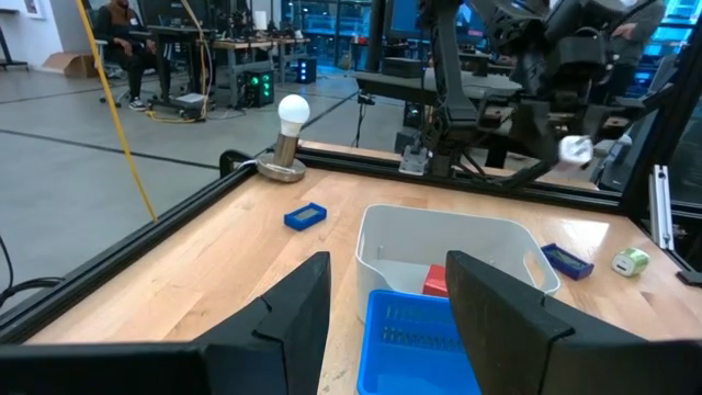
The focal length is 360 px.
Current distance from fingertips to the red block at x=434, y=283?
12.3 inches
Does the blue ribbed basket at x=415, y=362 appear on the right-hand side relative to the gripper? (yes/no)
yes
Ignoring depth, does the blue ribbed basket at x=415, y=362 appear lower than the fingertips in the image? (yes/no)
yes
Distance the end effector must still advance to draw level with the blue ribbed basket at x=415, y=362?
6.4 inches
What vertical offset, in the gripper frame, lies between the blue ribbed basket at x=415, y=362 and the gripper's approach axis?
7.8 inches down
